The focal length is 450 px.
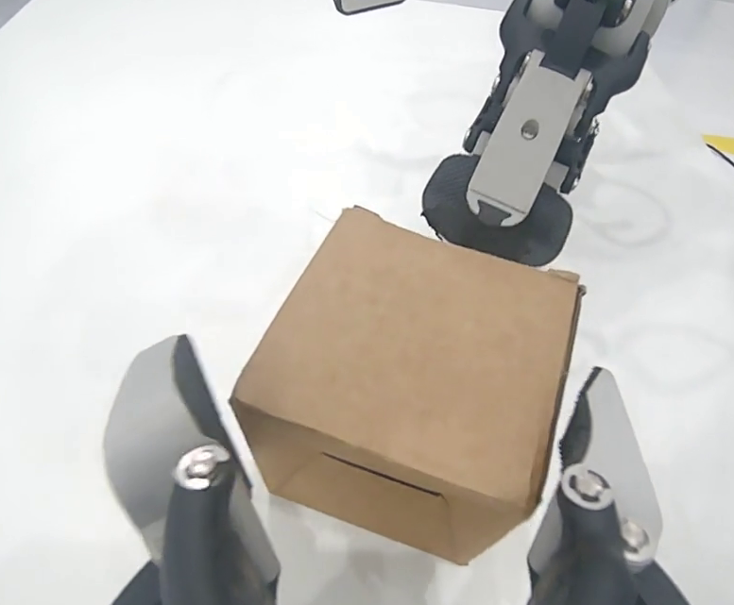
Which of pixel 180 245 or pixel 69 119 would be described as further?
pixel 69 119

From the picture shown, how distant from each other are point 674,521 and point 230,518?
18.9 centimetres

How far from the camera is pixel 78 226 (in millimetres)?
264

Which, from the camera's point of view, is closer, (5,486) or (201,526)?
(201,526)

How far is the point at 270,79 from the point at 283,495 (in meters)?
0.32

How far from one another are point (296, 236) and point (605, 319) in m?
0.18

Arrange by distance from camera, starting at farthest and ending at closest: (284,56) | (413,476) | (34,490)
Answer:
(284,56) → (34,490) → (413,476)

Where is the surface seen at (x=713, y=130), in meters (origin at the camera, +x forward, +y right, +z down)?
(1.546, 1.217, -0.614)

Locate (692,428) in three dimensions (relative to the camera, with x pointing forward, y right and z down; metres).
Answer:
(0.198, 0.157, 0.059)

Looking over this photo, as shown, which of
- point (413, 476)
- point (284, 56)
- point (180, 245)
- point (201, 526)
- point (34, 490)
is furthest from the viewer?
point (284, 56)

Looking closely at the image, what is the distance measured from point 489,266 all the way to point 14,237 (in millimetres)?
257

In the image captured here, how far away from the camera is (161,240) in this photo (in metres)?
0.26

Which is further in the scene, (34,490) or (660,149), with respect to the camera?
(660,149)

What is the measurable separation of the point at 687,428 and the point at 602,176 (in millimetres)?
197

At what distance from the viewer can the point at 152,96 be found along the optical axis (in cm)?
35.0

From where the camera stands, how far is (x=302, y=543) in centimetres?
16.1

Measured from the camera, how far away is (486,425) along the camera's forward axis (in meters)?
0.11

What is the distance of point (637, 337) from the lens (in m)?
0.23

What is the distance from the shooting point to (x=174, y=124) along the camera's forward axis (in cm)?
33.0

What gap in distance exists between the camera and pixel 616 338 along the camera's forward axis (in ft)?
0.76

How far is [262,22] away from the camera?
43.8 cm

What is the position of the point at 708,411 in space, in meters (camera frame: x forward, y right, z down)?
(0.204, 0.170, 0.052)

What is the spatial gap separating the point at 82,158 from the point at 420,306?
0.27 metres
